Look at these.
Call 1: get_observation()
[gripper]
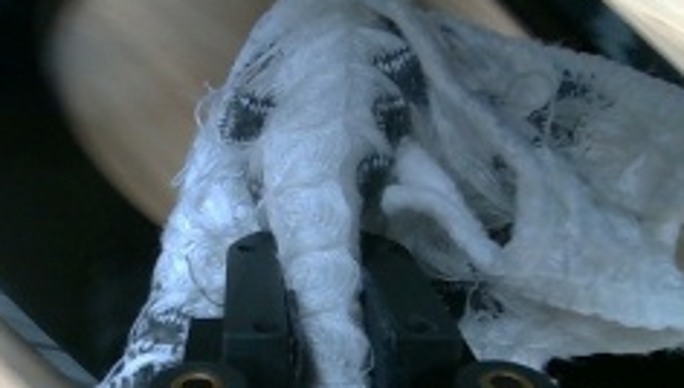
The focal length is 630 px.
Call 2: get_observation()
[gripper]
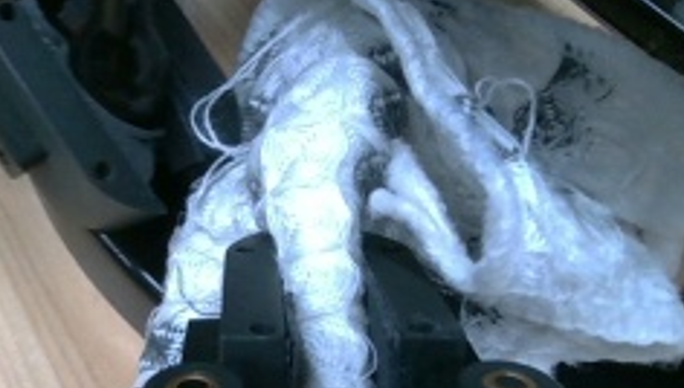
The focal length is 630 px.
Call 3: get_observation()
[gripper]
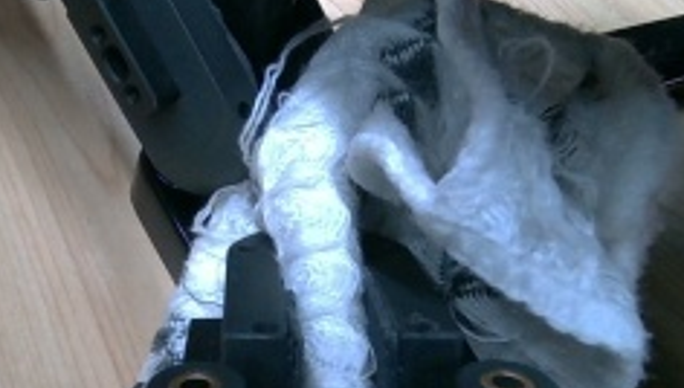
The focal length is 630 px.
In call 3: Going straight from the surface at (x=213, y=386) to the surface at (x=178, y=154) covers 53 millimetres.
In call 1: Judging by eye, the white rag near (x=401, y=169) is 97 millimetres from the camera.
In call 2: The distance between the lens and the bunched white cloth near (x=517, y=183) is 94 millimetres.
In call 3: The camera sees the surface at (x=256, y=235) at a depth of 95 millimetres.
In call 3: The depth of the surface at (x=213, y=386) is 66 millimetres.
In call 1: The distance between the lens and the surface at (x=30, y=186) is 137 millimetres.
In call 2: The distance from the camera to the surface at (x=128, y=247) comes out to 102 millimetres.
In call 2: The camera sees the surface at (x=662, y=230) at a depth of 106 millimetres.
